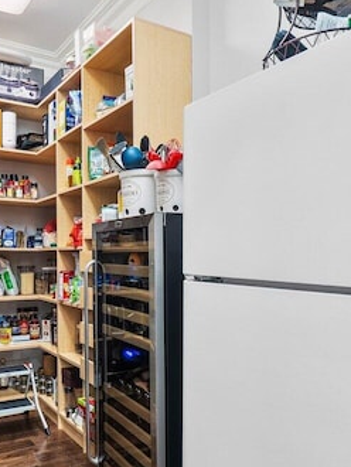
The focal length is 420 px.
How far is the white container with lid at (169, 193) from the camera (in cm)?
180.3
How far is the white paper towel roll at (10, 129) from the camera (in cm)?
353.5
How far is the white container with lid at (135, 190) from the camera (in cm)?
192.1
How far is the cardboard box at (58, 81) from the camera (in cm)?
329.7
